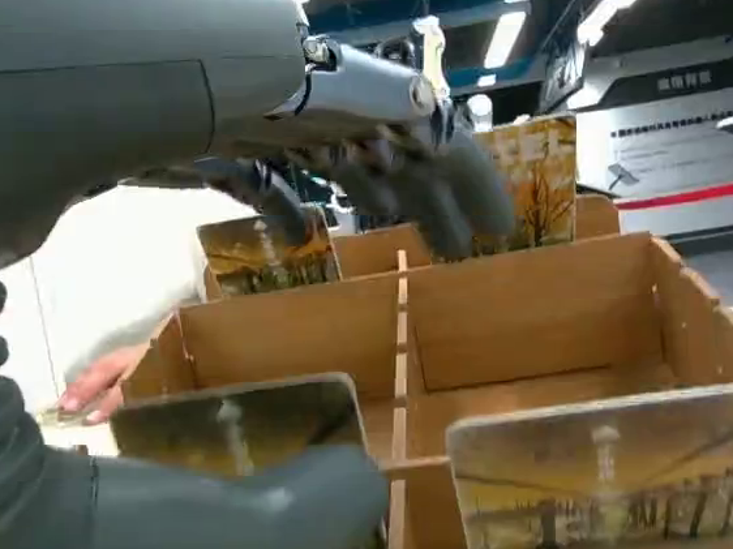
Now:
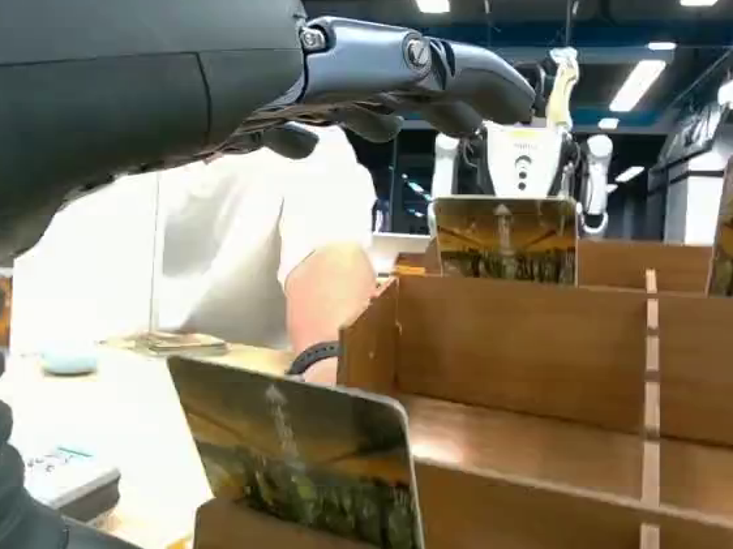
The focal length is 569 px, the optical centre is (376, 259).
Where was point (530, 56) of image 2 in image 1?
[395, 32]
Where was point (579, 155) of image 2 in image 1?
[462, 118]
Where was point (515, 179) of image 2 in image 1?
hidden
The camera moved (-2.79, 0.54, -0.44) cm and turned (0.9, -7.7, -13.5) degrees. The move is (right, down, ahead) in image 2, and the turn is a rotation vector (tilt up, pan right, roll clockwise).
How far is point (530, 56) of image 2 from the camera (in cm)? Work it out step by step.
Match in image 1: (395, 32)
Lens distortion: small
With the camera's turn undone = (395, 32) rotated by (-0.9, 7.7, 13.5) degrees = (524, 58)
Shift in x = 524 - 530 = -6 px, too small to triangulate
Depth by eye ≈ 418.8 cm
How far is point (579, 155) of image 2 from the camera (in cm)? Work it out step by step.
Match in image 1: (462, 118)
Lens distortion: small
With the camera's turn undone = (462, 118) rotated by (-0.9, 7.7, 13.5) degrees = (572, 157)
Shift in x = 572 - 579 = -7 px, too small to triangulate
Depth by eye ≈ 202.7 cm
